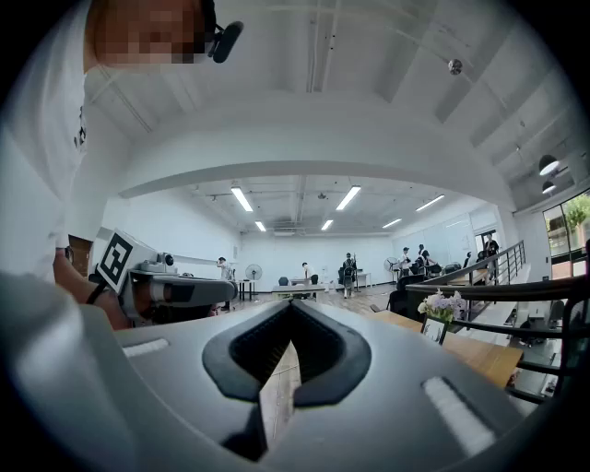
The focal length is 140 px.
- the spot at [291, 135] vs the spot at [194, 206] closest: the spot at [291, 135]
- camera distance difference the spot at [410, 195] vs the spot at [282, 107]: 3.03 m
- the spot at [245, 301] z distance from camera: 4.68 m
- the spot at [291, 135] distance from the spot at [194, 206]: 3.63 m
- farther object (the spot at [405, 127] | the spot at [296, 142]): the spot at [405, 127]
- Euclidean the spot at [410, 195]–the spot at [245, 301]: 7.42 m
